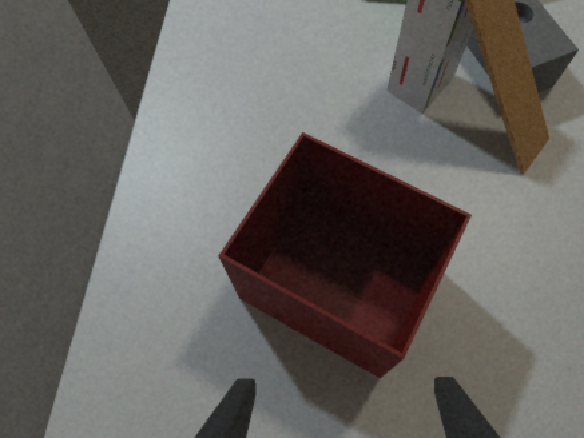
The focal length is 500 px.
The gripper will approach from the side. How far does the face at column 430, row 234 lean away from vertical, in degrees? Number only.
0
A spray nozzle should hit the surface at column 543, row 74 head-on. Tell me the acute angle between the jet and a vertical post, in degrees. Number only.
90
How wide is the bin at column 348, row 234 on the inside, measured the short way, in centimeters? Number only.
10.2
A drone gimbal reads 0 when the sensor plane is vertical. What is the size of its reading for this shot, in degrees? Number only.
66
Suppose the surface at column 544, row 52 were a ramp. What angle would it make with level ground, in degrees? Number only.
1
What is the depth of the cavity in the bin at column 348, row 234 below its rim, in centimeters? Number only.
10.4
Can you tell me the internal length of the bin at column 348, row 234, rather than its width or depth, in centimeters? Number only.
12.5
